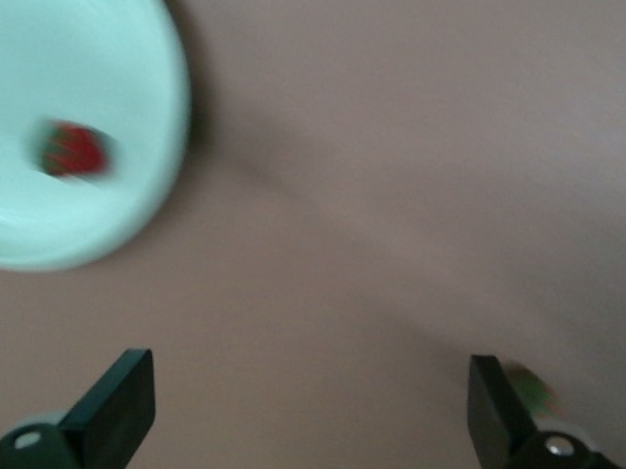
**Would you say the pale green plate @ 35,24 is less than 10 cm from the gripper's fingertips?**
no

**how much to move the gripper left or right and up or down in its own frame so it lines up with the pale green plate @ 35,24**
left: 15.7 cm, then up: 13.6 cm

